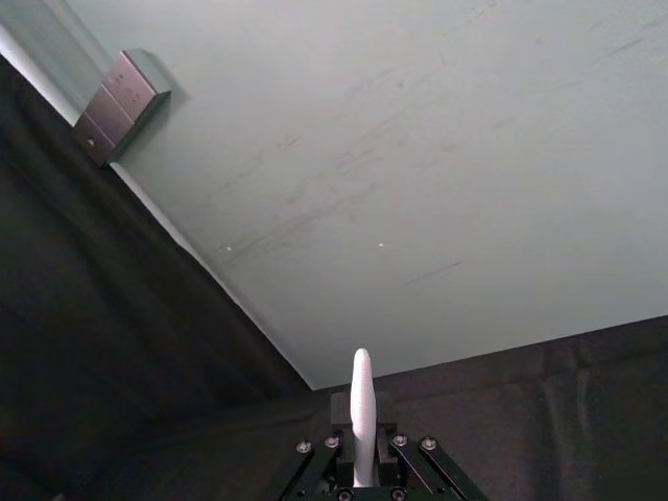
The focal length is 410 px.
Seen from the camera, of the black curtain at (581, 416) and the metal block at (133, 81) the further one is the metal block.
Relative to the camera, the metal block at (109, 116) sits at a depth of 77.8 cm.
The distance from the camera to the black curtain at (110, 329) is 86.7 cm.
